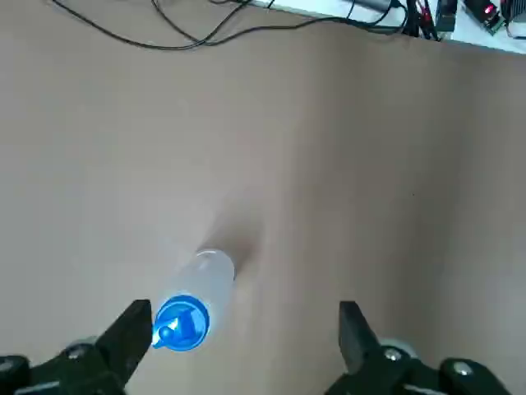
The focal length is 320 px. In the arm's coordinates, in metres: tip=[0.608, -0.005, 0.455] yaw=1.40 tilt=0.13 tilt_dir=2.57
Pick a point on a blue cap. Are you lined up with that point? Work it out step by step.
Blue cap: pixel (182, 325)
Where the gripper would land: (252, 226)
Offset right in the picture ≈ -0.080 m
Offset up in the picture ≈ -0.092 m
Picture right, in the arm's axes = (cos(yaw), sin(yaw)) = (cos(1.40), sin(1.40)) = (0.170, 0.985)
Picture up, in the arm's axes = (-sin(yaw), cos(yaw)) = (-0.985, 0.170)
Move = offset right · picture right + offset up · picture up = -0.080 · (0.170, 0.985) + (-0.092) · (-0.985, 0.170) = (0.077, -0.094) m
Target = tip + move = (0.608, -0.005) + (0.077, -0.094) = (0.685, -0.099) m
Length of the move = √(0.077² + (-0.094)²) = 0.122 m
Lined up (within 0.02 m)? 0.122 ≥ 0.02, so no
